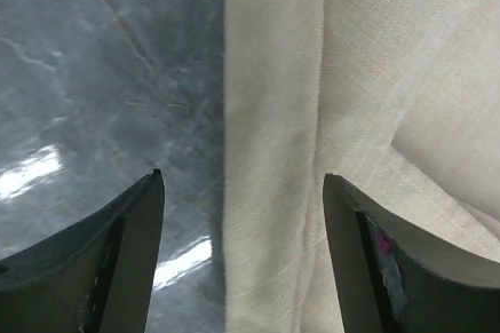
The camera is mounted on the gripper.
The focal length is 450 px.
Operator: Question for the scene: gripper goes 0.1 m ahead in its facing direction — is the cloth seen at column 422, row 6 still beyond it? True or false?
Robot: false
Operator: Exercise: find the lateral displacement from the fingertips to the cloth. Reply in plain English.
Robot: Lining my fingers up with the cloth takes a sideways move of 0.077 m to the right.
